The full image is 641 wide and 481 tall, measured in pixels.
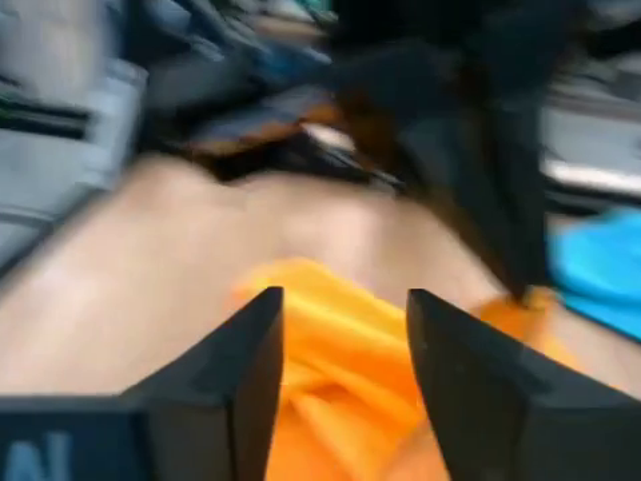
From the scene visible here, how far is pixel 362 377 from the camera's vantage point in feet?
0.886

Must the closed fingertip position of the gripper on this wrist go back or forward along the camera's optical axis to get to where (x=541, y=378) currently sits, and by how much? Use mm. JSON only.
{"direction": "back", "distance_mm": 47}

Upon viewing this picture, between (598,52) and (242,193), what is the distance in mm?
373

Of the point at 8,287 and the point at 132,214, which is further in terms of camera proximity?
the point at 132,214

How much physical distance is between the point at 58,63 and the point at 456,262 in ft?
1.923

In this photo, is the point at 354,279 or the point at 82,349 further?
the point at 354,279

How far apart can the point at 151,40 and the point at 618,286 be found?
0.533 metres

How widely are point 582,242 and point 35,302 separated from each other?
1.639ft

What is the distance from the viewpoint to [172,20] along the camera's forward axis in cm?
47.1

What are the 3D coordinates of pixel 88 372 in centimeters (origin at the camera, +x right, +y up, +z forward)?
(-14.7, -8.4, 26.6)

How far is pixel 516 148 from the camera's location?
12.0 centimetres

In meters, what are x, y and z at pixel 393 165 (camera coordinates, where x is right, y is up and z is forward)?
(0.026, 0.028, 0.158)

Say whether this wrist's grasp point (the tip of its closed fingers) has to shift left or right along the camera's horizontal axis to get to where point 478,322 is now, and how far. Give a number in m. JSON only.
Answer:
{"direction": "right", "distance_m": 0.023}

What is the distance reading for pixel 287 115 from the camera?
14.7 cm

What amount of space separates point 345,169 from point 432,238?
14.0 cm

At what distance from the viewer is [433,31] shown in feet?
0.439

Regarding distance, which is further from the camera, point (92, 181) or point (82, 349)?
point (92, 181)

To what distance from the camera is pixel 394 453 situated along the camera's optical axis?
246mm

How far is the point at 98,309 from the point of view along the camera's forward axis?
1.021 ft

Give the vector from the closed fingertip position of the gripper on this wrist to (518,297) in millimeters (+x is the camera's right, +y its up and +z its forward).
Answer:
(46, 3, 7)

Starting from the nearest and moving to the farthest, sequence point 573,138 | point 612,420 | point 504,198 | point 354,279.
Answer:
point 612,420, point 504,198, point 354,279, point 573,138

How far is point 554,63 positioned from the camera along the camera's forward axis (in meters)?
0.122

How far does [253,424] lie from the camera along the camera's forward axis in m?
0.074

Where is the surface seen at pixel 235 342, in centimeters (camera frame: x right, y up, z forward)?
(-1.5, -1.8, 7.3)

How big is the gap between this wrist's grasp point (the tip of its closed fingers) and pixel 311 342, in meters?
0.176

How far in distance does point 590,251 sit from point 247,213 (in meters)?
0.349

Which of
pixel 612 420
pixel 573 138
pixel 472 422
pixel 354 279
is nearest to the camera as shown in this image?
pixel 612 420
